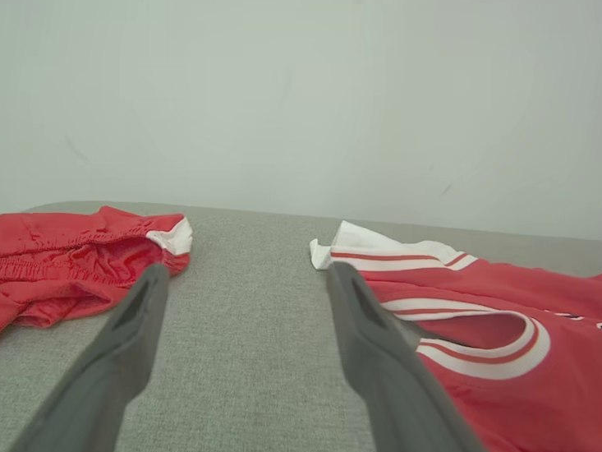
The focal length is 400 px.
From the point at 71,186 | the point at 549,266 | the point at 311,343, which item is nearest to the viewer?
the point at 311,343

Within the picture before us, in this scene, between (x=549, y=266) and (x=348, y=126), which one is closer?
(x=549, y=266)

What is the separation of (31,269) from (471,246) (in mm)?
436

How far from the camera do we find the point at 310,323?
0.29 m

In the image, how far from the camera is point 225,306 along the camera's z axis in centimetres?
29.6

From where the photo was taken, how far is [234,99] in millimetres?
592

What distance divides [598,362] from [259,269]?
23.9 cm

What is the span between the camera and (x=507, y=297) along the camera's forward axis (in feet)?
1.06

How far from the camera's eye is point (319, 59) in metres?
0.58

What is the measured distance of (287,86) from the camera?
1.947ft

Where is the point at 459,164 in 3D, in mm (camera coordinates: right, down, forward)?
(242, -93, 659)

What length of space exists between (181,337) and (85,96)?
18.79 inches

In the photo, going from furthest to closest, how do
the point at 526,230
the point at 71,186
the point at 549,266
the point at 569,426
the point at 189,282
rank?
the point at 526,230 → the point at 71,186 → the point at 549,266 → the point at 189,282 → the point at 569,426

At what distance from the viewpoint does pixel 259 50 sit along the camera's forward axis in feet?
1.88

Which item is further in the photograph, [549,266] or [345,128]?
[345,128]

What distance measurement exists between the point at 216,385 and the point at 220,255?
0.506ft

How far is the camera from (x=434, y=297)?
0.29m

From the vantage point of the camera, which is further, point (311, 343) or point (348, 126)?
point (348, 126)

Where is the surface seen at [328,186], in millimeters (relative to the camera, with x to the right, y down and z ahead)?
(41, -62, 654)

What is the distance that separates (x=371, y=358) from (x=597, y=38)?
2.332 feet

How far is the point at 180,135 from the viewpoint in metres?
0.60

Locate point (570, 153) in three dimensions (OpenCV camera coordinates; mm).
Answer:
(408, -109, 666)

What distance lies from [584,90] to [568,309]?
17.29 inches
